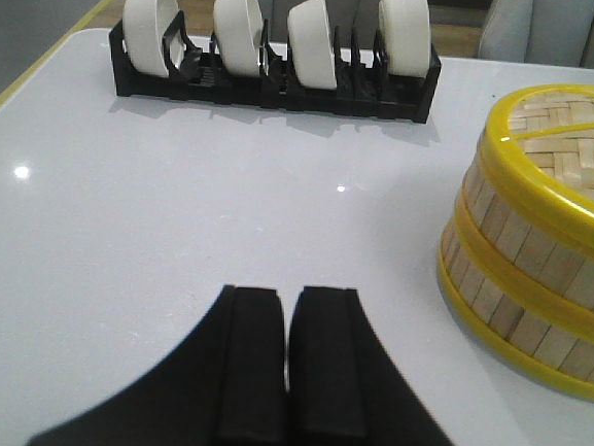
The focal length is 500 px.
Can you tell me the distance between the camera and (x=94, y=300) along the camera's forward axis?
391mm

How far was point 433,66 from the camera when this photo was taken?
61.3 cm

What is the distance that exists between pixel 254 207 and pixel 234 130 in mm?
150

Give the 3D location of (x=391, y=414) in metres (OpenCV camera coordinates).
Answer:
(0.015, 0.030, 0.081)

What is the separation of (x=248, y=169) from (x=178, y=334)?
22.1cm

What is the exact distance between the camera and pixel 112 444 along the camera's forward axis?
66mm

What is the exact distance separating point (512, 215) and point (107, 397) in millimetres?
291

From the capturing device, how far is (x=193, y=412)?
0.245 feet

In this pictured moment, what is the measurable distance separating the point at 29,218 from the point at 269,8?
114.7cm

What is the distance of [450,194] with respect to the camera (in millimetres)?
543

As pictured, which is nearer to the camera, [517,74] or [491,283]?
[491,283]

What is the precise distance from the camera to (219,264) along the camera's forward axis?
1.413ft

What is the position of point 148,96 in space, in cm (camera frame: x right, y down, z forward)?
(-19.1, -16.3, 64.5)

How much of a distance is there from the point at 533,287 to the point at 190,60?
525mm

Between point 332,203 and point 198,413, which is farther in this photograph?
point 332,203

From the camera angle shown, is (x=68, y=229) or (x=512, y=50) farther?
(x=512, y=50)

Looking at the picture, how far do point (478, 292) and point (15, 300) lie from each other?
0.350m

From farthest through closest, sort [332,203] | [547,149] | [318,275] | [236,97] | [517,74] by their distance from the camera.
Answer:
[517,74] > [236,97] > [332,203] > [318,275] > [547,149]

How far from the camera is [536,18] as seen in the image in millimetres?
943

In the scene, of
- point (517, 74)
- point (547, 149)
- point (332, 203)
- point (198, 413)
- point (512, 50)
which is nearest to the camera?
point (198, 413)

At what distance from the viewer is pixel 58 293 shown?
0.394 m

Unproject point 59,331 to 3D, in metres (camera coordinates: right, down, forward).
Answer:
(-0.173, 0.078, 0.368)

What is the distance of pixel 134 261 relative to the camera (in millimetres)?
425
